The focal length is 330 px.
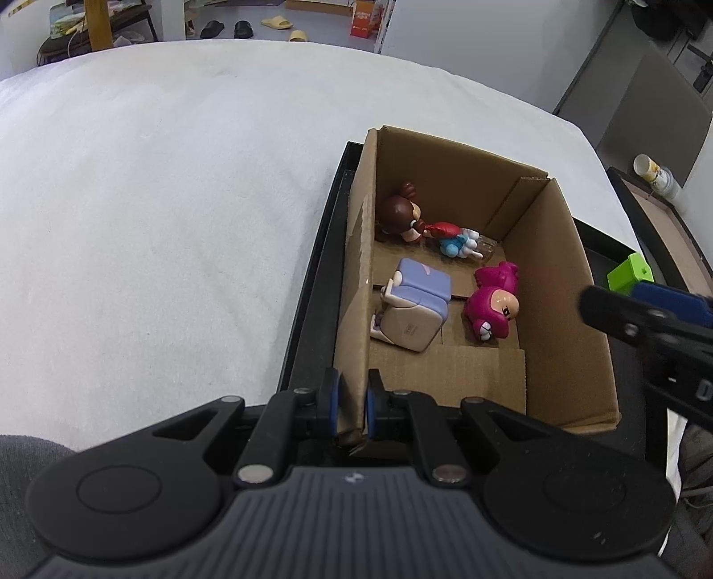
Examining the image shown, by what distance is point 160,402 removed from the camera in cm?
19.0

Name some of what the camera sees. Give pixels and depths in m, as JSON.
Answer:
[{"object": "cardboard box", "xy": [566, 285], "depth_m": 0.190}]

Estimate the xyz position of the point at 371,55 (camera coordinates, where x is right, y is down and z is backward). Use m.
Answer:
(0.034, -0.430, -0.479)

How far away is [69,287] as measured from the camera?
0.208 metres

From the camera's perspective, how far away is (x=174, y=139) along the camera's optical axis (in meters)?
0.307

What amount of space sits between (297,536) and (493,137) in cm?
50.5

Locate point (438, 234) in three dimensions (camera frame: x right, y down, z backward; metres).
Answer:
(0.066, -0.048, -0.247)

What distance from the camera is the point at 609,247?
0.321m

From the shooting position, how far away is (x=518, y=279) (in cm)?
25.2

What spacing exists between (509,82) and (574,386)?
158.9cm

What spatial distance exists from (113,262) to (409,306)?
23.8 centimetres

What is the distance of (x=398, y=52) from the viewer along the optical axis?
3.958ft

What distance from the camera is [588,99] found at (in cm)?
98.9

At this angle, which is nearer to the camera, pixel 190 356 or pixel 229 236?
pixel 190 356

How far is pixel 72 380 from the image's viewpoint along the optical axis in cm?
17.8

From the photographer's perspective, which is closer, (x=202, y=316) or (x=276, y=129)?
(x=202, y=316)

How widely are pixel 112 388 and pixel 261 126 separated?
306 mm

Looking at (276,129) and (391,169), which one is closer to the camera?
(391,169)
